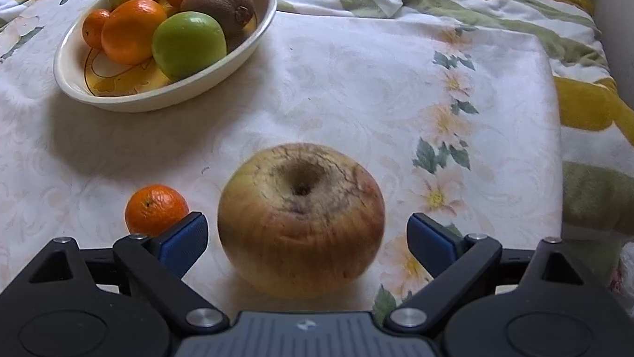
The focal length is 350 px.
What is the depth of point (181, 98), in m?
0.215
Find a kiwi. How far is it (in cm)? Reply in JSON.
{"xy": [229, 4], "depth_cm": 23.9}
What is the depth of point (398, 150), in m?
0.206
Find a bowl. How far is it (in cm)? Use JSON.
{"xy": [73, 54], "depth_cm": 24.8}
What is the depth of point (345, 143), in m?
0.210
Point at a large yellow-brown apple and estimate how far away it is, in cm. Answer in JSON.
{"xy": [301, 214], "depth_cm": 10.9}
